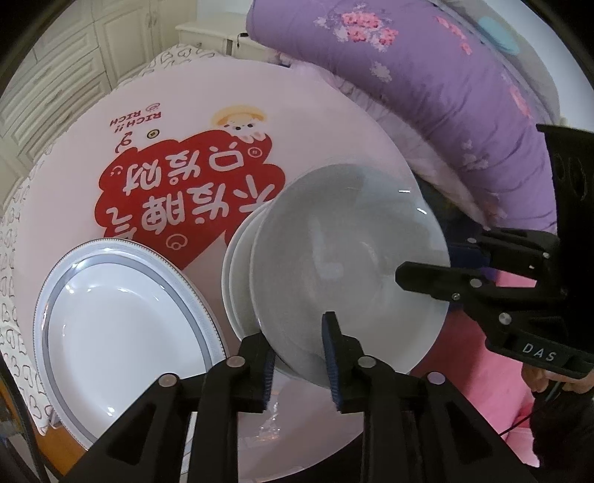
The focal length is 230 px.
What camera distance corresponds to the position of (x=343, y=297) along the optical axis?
0.510ft

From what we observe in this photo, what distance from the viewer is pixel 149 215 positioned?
0.749ft

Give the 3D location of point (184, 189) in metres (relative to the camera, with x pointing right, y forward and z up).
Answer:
(-0.135, 0.245, 0.079)

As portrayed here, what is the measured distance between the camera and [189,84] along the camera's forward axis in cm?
28.4

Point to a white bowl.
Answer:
[237,275]

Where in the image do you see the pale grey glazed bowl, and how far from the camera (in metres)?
(349, 267), 0.158 metres

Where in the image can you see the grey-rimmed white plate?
[122,334]

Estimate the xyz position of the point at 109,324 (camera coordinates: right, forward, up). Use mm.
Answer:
(-189, 171, -66)

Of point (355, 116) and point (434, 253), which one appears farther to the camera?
point (355, 116)

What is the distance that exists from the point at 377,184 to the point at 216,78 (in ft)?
1.173

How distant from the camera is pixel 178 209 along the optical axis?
9.38 inches

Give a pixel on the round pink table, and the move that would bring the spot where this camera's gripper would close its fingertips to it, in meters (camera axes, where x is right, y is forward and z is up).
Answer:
(315, 111), offset (0.023, 0.191, 0.262)

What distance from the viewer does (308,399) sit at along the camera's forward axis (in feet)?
0.732

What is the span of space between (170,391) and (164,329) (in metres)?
0.148

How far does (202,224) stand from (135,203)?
0.094 metres

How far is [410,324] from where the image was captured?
0.150 metres

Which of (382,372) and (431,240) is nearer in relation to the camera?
(382,372)

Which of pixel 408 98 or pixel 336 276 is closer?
pixel 336 276

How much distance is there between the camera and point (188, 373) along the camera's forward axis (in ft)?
0.596

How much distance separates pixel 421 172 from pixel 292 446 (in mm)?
666

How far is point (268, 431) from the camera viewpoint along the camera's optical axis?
203 millimetres
